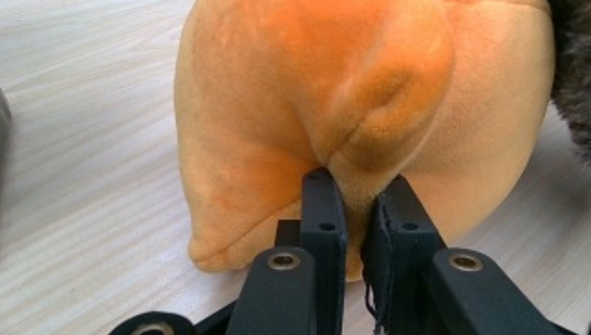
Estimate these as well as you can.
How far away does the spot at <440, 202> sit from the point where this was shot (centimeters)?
Approximately 11.2 cm
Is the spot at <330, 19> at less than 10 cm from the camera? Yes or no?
Yes
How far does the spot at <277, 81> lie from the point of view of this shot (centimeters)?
Approximately 8.9 cm
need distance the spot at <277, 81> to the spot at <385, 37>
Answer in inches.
Approximately 1.0 in
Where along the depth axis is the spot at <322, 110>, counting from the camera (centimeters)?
Approximately 8.7 cm
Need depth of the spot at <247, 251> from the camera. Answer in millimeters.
Approximately 124 mm
